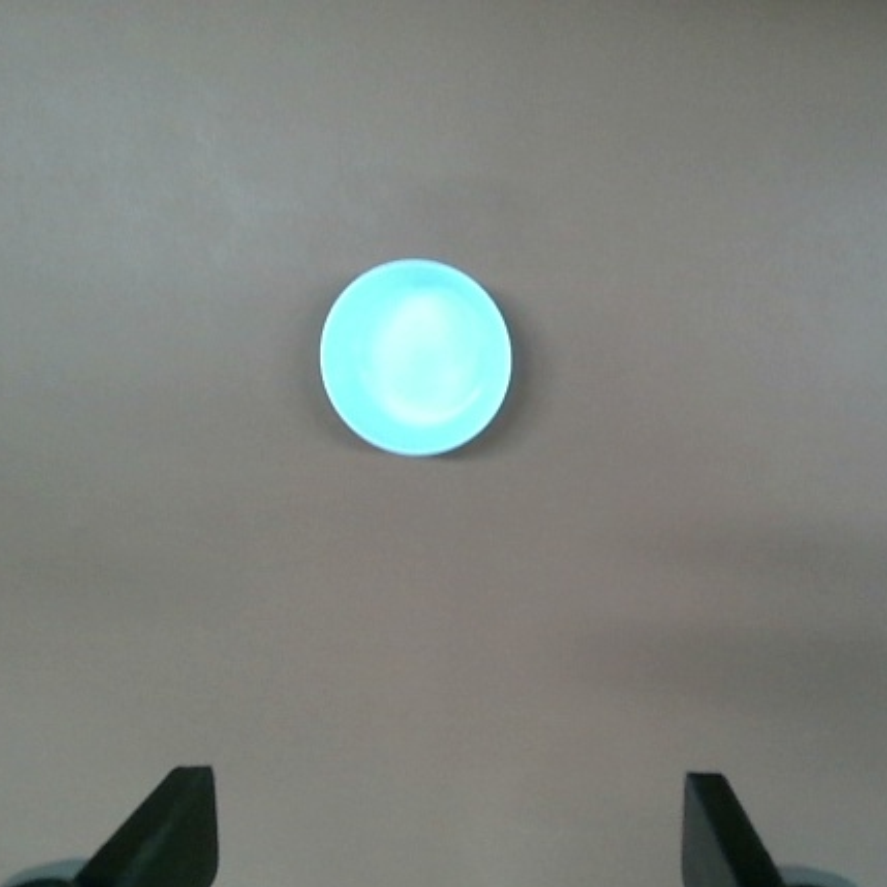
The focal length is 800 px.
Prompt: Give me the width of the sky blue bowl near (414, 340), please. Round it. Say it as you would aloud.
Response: twelve centimetres

